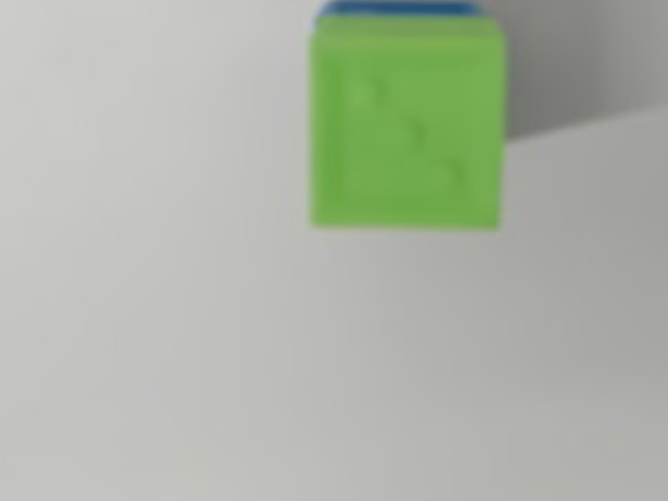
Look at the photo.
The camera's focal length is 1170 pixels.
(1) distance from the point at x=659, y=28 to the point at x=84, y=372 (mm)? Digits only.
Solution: 251
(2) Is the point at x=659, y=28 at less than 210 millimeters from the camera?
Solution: no
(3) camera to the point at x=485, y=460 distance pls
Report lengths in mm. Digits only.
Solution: 463
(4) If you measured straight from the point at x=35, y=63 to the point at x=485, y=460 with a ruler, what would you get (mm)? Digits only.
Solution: 227
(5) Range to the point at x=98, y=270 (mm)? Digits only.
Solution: 448
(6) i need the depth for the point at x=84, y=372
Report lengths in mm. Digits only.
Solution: 461
